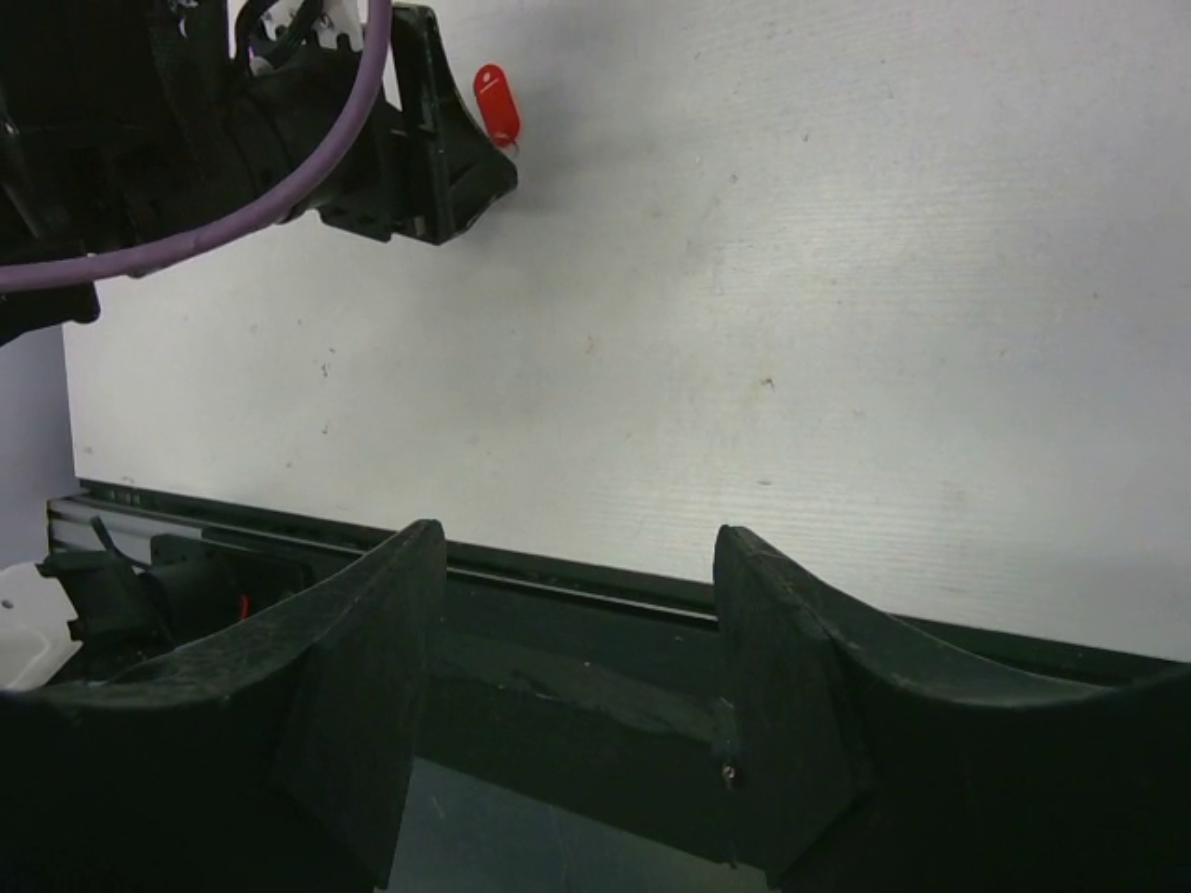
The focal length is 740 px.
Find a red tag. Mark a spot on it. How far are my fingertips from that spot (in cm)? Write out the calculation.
Where the fingertips would meet: at (577, 536), depth ≈ 14.9 cm
Red tag: at (503, 121), depth ≈ 40.3 cm
Forward = object depth - fingertip depth = 40.3 - 14.9 = 25.4 cm
Right of the fingertips ≈ -4.6 cm
Down from the fingertips ≈ -19.7 cm
Total distance = √(forward² + right² + down²) = √(25.4² + (-4.6)² + (-19.7)²) = 32.5 cm
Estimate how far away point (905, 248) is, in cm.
32.1
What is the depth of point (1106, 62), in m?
0.278
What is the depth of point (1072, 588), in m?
0.305
